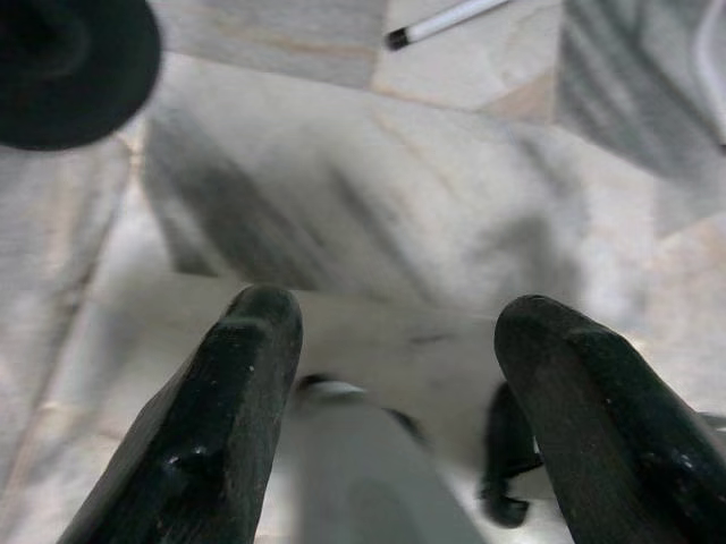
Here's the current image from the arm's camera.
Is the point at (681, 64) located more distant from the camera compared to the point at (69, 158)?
yes

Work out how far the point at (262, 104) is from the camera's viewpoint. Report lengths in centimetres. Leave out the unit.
65.9

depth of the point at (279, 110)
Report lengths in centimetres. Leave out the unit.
66.1

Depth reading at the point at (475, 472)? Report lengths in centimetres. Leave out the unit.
63.4

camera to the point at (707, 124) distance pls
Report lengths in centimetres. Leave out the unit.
77.2

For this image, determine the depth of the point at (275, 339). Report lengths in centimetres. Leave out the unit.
7.6

